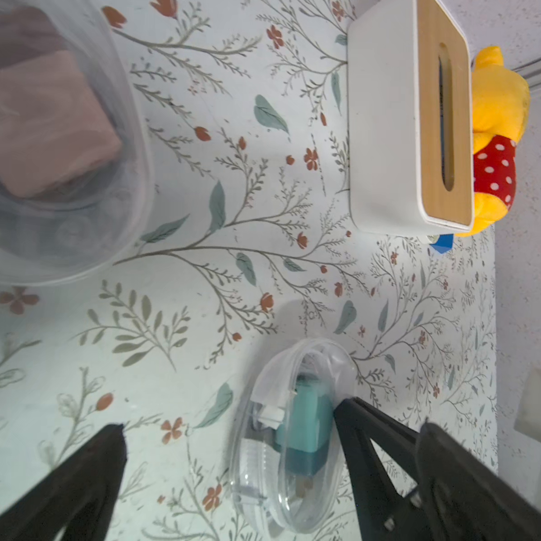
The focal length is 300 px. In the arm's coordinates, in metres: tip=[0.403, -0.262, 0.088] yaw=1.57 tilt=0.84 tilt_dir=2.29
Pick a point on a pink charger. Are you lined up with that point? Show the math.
Pink charger: at (27, 121)
Going straight down, the gripper lands at: (180, 379)
Offset right in the image ≈ -0.063 m
Offset up in the image ≈ 0.095 m
Image right, in the arm's axes = (cos(yaw), sin(yaw)) = (cos(1.57), sin(1.57)) = (0.001, 1.000)
Image up, in the arm's axes = (-sin(yaw), cos(yaw)) = (-1.000, 0.001)
Move = offset right * image right + offset up * image up = -0.063 * (0.001, 1.000) + 0.095 * (-1.000, 0.001) = (-0.095, -0.063) m
Target = tip + move = (0.403, -0.262) + (-0.095, -0.063) = (0.308, -0.325) m
Distance to move = sqrt((-0.095)^2 + (-0.063)^2) = 0.114 m
Lined up (within 0.02 m)? 0.114 >= 0.02, so no
